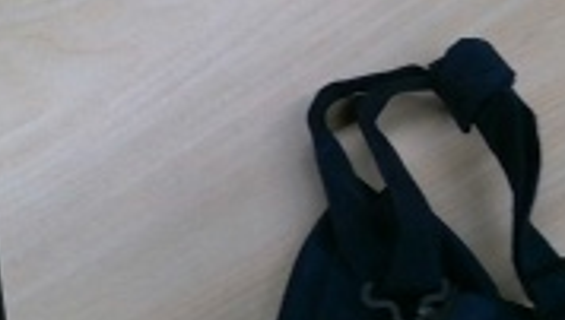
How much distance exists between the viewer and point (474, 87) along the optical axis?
175 mm

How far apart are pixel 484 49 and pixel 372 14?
0.04 m

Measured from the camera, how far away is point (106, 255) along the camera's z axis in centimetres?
18.9

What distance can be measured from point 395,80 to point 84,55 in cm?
9.1

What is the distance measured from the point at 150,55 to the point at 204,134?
29mm

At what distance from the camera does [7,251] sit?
0.19 m

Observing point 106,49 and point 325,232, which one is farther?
point 106,49

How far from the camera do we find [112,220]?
0.19 meters

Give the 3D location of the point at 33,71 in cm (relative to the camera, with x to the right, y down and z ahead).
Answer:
(-7.3, -2.6, 20.5)

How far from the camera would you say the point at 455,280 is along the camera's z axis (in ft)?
0.58

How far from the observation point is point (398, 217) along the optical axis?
0.17m

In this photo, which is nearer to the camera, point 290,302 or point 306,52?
point 290,302

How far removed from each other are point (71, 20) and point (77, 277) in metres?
0.08

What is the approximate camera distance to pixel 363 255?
0.17 metres

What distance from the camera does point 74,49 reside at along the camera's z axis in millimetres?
207

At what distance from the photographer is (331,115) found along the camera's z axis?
0.20m

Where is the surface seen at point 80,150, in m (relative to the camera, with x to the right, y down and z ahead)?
(-0.057, -0.002, 0.198)

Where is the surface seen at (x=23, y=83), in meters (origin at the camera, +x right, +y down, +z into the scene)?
(-0.075, -0.022, 0.204)

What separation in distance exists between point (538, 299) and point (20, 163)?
14.5 cm
